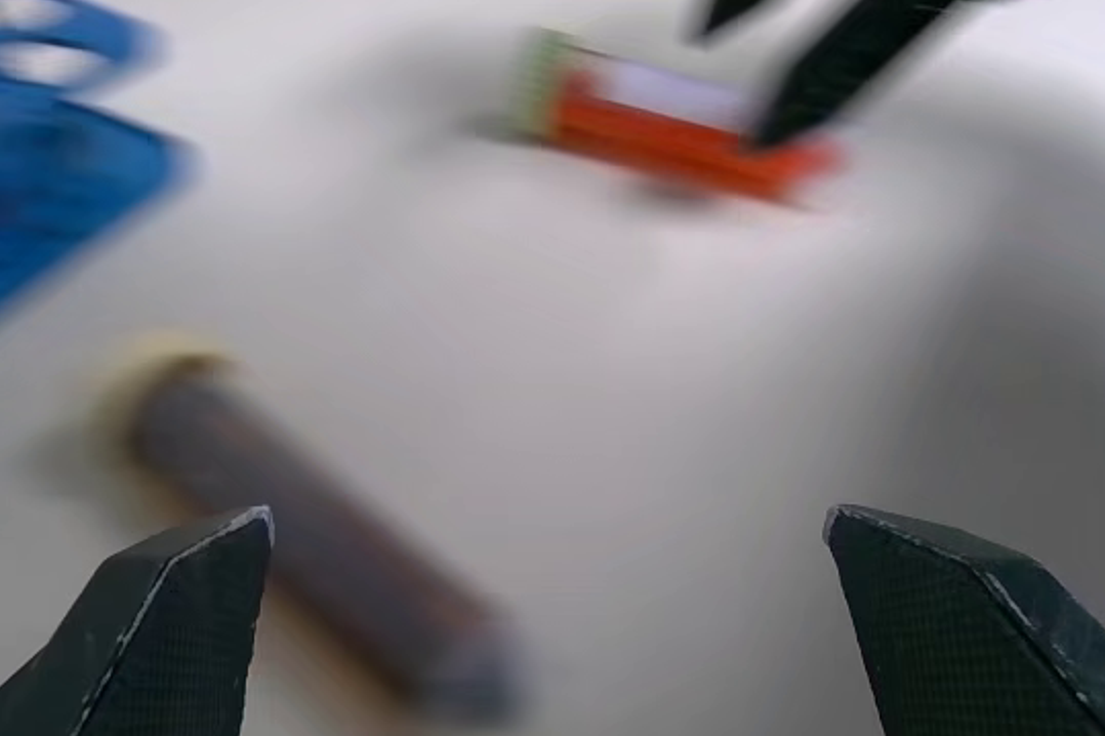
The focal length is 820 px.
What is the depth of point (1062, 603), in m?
0.07
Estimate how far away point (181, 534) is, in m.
0.09
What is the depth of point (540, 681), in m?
0.16
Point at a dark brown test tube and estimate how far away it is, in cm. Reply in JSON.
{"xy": [427, 636], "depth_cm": 14.5}
